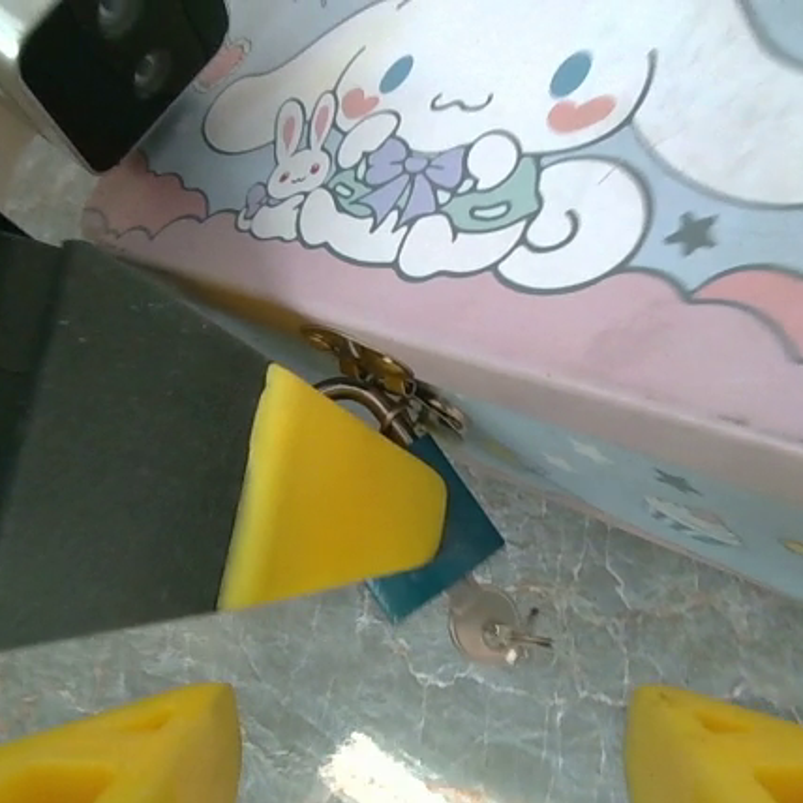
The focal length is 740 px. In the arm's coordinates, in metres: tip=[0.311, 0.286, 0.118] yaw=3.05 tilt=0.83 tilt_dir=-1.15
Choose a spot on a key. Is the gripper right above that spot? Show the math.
Key: pixel (496, 631)
Where the gripper would land: (631, 675)
Error right in the picture ≈ -0.035 m
Error up in the picture ≈ 0.011 m
Picture right, in the arm's axes = (cos(yaw), sin(yaw)) = (cos(3.05), sin(3.05)) = (-0.996, 0.091)
Picture up, in the arm's axes = (-sin(yaw), cos(yaw)) = (-0.091, -0.996)
Move = error right × picture right + error up × picture up = -0.035 × (-0.996, 0.091) + 0.011 × (-0.091, -0.996) = (0.034, -0.014) m
New position = tip + move = (0.311, 0.286) + (0.034, -0.014) = (0.345, 0.272) m
Distance to move = √(0.034² + (-0.014)²) = 0.037 m
Lined up (within 0.02 m)? 0.037 ≥ 0.02, so no
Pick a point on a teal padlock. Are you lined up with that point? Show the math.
Teal padlock: pixel (447, 552)
Where the gripper would land: (631, 675)
Error right in the picture ≈ -0.011 m
Error up in the picture ≈ 0.025 m
Picture right, in the arm's axes = (cos(yaw), sin(yaw)) = (cos(3.05), sin(3.05)) = (-0.996, 0.091)
Picture up, in the arm's axes = (-sin(yaw), cos(yaw)) = (-0.091, -0.996)
Move = error right × picture right + error up × picture up = -0.011 × (-0.996, 0.091) + 0.025 × (-0.091, -0.996) = (0.009, -0.026) m
New position = tip + move = (0.311, 0.286) + (0.009, -0.026) = (0.320, 0.260) m
Distance to move = √(0.009² + (-0.026)²) = 0.028 m
Lined up (within 0.02 m)? 0.028 ≥ 0.02, so no
